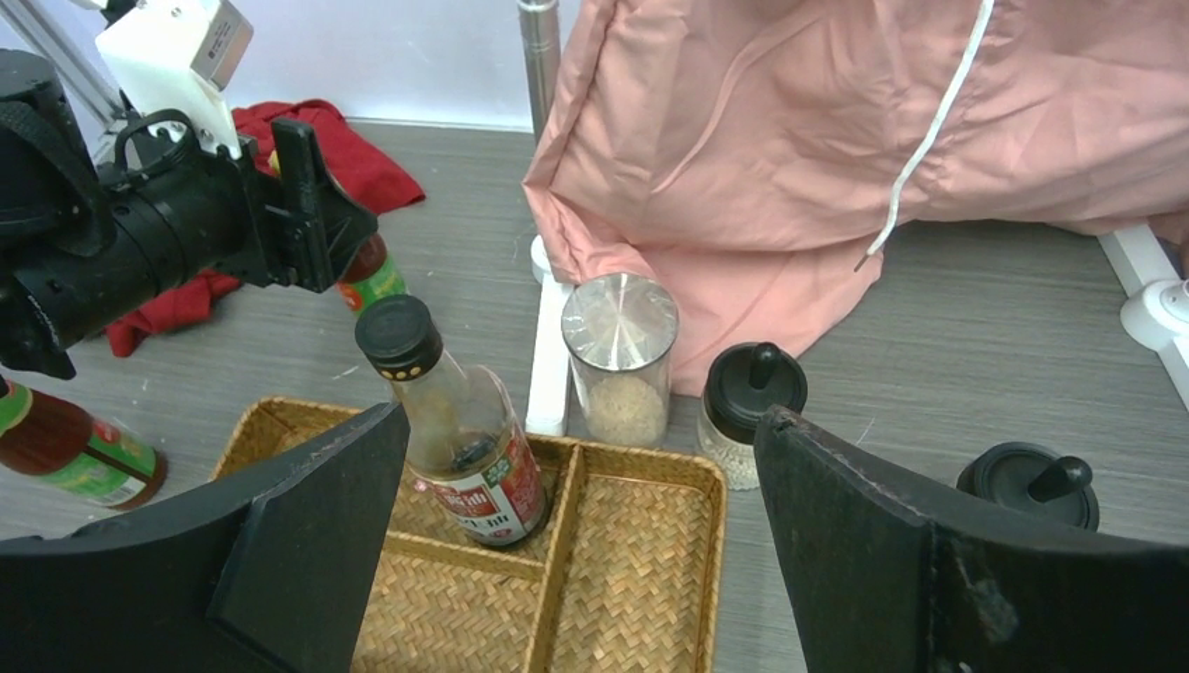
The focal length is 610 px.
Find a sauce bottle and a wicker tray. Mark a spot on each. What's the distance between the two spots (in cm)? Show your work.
Sauce bottle: at (63, 447), depth ≈ 40.6 cm
Wicker tray: at (596, 599), depth ≈ 41.4 cm
Difference across the image ≈ 37.5 cm
Depth difference = 41.4 - 40.6 = 0.8 cm
Straight-line distance = √(difference across the image² + depth difference²) = √(37.5² + 0.8²) = 37.5 cm
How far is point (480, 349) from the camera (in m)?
0.533
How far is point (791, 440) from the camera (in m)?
0.124
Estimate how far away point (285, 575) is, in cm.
9.2
